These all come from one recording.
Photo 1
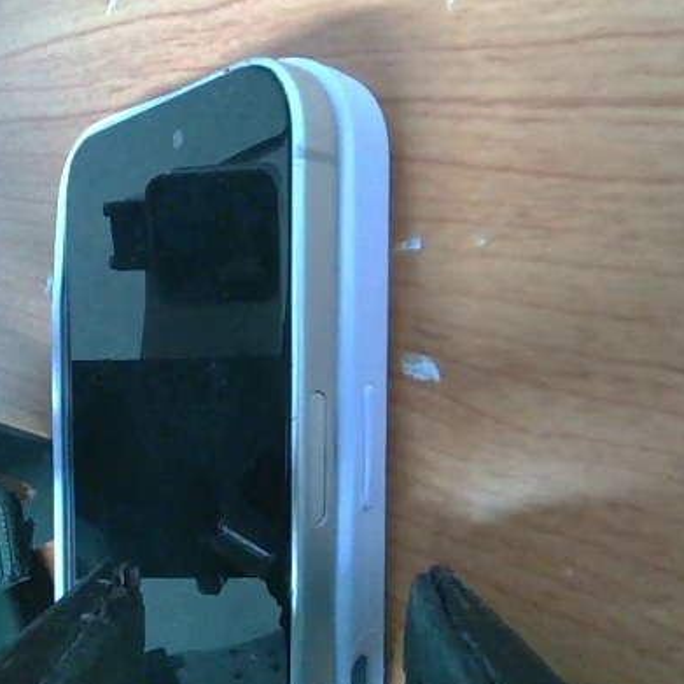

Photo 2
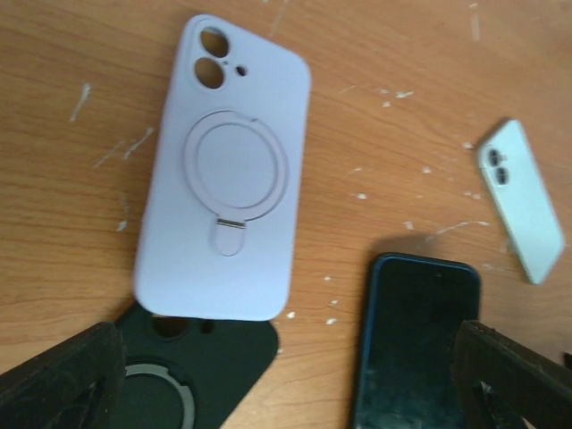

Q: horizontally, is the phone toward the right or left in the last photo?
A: Right
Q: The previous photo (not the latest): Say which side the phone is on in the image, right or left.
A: Left
